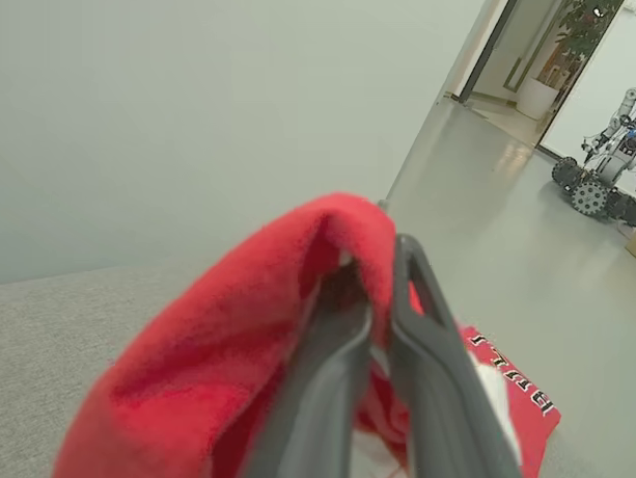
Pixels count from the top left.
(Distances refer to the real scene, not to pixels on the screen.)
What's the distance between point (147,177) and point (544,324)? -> My estimate is 1.51 meters.
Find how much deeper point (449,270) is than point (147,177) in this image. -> Approximately 1.06 meters.
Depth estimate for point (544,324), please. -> The camera is 1.77 meters from point (544,324).
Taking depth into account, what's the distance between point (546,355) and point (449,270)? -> It comes to 0.45 meters.
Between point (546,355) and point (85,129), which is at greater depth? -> That would be point (546,355).
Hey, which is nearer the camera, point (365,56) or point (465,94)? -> I'd say point (365,56).
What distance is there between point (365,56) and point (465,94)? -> They're about 4.21 meters apart.
